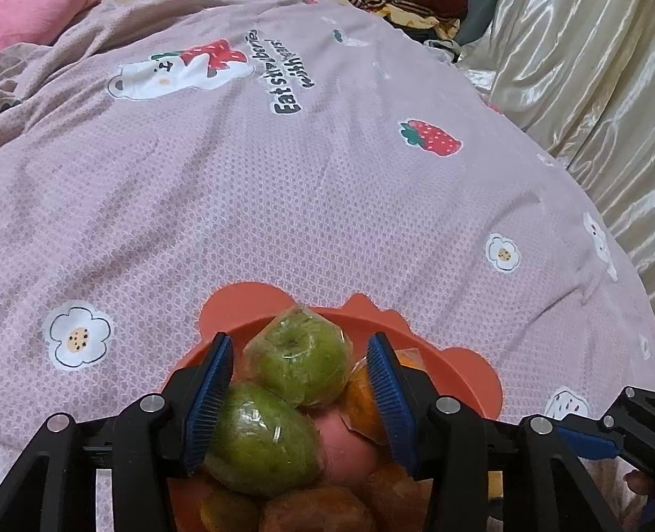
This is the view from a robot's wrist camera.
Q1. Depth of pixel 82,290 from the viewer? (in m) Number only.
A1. 0.124

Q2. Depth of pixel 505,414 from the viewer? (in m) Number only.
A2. 0.152

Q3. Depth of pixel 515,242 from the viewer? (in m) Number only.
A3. 0.233

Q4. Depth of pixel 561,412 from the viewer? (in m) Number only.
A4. 0.163

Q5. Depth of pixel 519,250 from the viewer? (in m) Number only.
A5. 0.227

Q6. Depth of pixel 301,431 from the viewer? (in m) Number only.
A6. 0.110

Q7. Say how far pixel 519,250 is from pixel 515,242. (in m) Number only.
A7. 0.009

